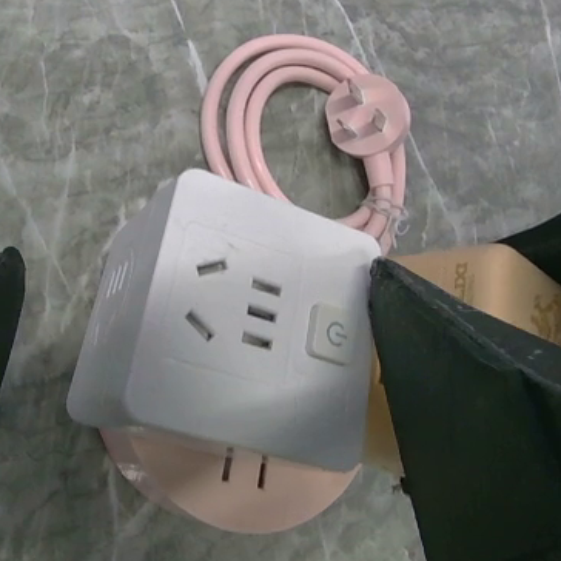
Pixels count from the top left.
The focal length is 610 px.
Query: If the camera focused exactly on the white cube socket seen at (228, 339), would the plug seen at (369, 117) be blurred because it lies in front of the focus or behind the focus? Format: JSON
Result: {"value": "behind the focus"}
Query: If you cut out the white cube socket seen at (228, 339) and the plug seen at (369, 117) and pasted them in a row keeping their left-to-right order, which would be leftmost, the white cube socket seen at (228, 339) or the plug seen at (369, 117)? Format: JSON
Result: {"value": "the white cube socket"}
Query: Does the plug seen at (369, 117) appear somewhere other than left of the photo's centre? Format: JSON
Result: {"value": "yes"}
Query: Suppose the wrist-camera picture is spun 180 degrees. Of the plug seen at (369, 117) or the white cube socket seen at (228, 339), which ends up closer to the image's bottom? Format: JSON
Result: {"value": "the plug"}
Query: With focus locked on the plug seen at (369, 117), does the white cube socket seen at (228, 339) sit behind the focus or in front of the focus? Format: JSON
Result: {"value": "in front of the focus"}
